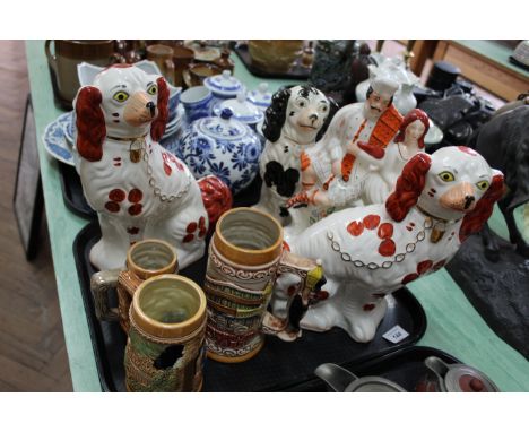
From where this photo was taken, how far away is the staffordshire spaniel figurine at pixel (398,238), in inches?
35.4
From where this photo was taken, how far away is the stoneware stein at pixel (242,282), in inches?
33.3
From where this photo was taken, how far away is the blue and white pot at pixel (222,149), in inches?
45.0
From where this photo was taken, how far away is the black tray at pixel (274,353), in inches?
38.1
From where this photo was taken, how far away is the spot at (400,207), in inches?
34.7
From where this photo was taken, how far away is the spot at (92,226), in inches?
43.1
